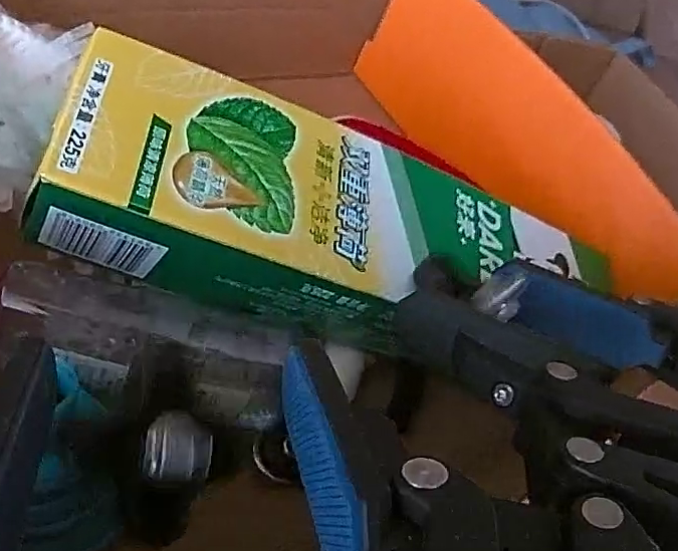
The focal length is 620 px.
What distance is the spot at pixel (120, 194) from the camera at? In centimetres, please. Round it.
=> 15
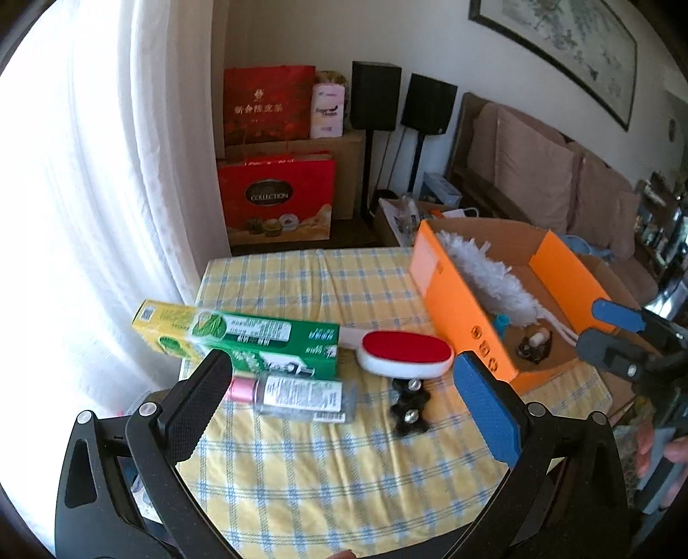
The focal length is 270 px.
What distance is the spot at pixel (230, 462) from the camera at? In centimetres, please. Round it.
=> 19
